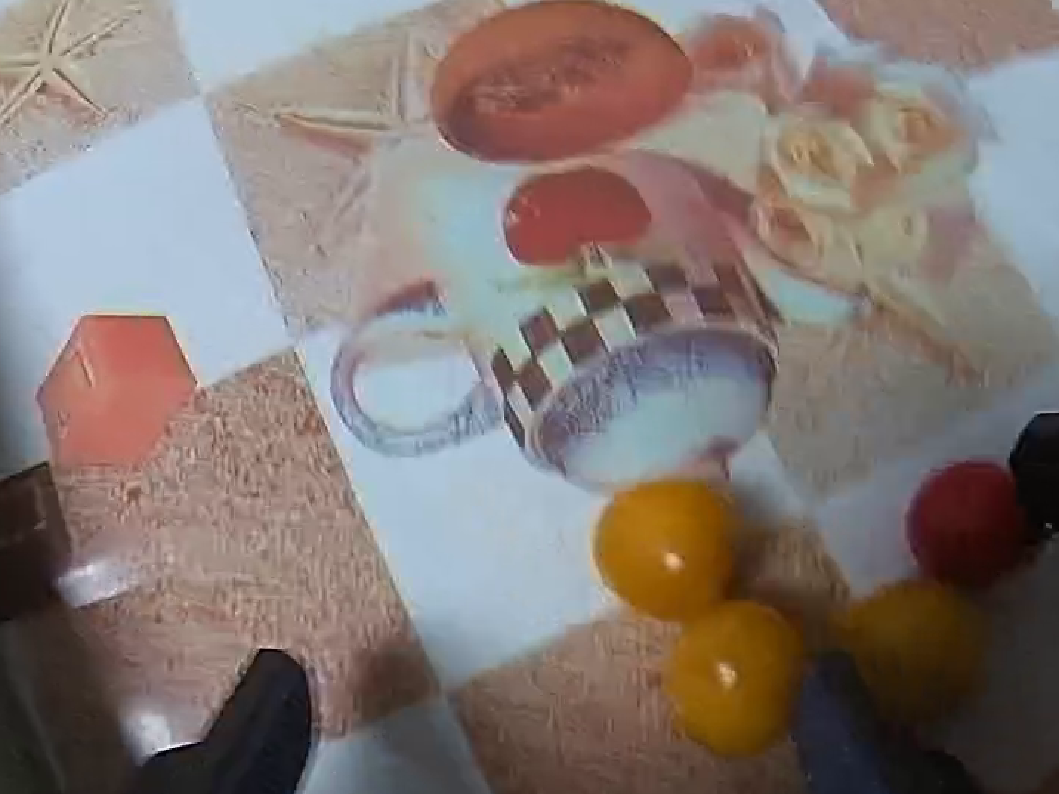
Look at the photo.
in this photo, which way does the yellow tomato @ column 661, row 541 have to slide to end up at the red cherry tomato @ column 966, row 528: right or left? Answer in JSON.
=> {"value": "right"}
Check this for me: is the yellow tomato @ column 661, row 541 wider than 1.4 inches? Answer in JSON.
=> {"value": false}
